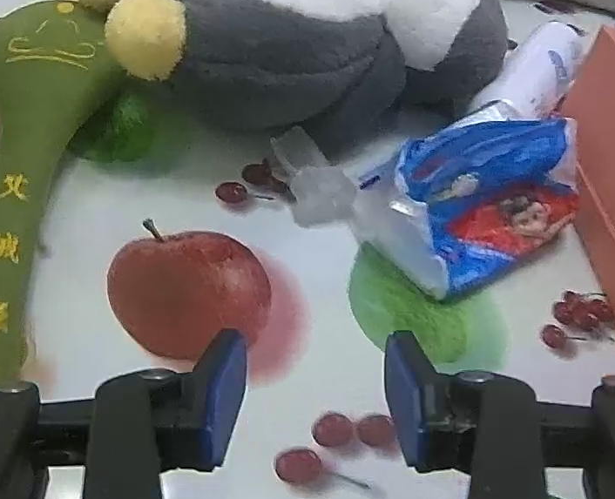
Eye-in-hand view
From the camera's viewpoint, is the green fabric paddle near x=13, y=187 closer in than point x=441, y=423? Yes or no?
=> no
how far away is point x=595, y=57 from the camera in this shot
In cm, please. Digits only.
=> 44.8
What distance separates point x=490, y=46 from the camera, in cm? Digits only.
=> 45.1
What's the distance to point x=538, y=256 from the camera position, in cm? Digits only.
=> 42.4
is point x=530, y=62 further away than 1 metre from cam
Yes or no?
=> no
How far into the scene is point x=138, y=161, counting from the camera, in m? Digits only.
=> 0.395
